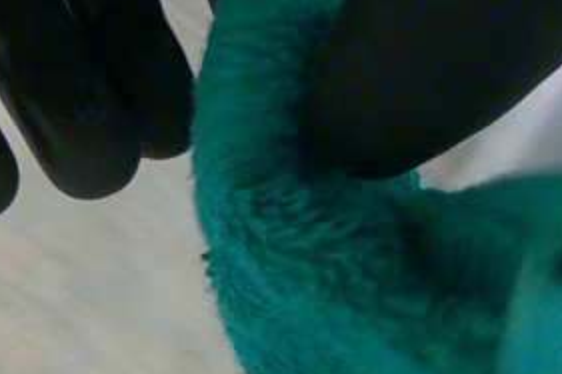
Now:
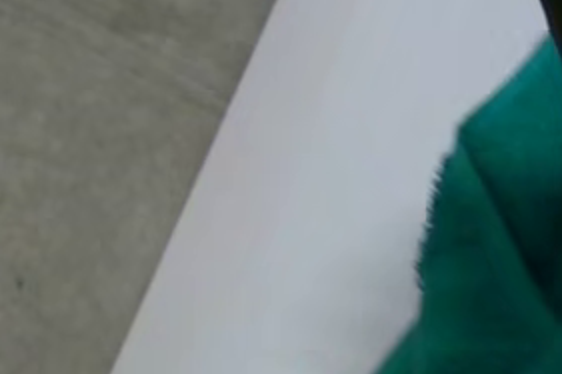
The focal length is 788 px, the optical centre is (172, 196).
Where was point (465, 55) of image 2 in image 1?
out of view
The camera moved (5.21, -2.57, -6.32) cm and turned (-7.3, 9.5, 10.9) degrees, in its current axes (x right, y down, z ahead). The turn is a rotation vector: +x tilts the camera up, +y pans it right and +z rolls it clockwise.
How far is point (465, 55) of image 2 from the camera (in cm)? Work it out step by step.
In image 1: out of view, so can't triangulate
Depth by eye: about 36.2 cm
